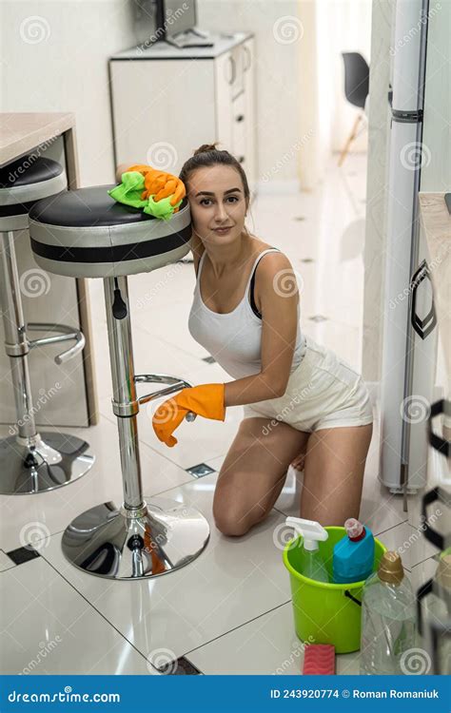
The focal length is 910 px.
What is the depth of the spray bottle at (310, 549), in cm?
194.6
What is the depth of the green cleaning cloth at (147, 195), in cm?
191.6
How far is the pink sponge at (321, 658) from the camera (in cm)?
188.6
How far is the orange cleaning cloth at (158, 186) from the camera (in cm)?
192.3
